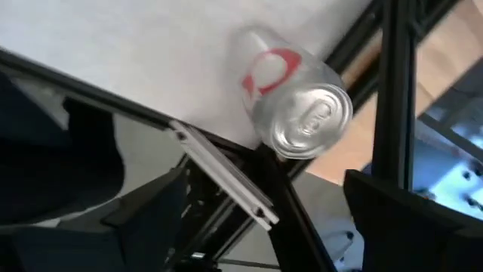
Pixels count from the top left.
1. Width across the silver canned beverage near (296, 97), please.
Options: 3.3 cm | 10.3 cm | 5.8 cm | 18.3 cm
5.8 cm
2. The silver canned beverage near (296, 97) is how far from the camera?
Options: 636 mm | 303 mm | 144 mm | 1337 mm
144 mm
